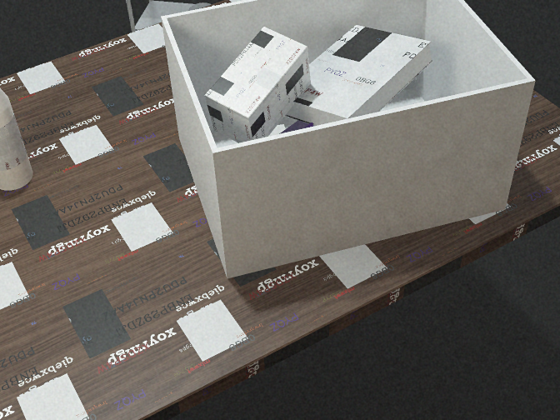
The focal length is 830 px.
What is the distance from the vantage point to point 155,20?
8.404ft

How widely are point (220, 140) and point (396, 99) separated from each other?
0.293m

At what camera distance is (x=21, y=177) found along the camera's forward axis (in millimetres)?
1211

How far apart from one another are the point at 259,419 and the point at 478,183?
1072 mm

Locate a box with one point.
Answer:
(259, 87)

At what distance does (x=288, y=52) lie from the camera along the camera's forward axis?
3.460 ft

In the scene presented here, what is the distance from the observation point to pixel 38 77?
55.75 inches

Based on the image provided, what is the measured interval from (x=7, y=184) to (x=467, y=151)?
65.9 cm

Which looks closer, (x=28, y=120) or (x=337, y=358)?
(x=28, y=120)

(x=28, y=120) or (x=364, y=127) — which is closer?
(x=364, y=127)

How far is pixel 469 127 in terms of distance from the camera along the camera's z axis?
102.5 centimetres

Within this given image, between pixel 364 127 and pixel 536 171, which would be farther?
pixel 536 171

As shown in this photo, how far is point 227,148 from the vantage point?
93.4 centimetres

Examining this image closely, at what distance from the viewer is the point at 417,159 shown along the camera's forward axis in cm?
103.8

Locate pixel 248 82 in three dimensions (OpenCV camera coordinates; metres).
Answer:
(-0.039, -0.161, 1.037)

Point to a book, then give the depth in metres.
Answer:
[359,75], 1.113 metres

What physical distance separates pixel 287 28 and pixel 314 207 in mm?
307

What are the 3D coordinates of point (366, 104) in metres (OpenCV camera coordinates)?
(0.111, -0.136, 1.071)

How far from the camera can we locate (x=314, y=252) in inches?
43.41
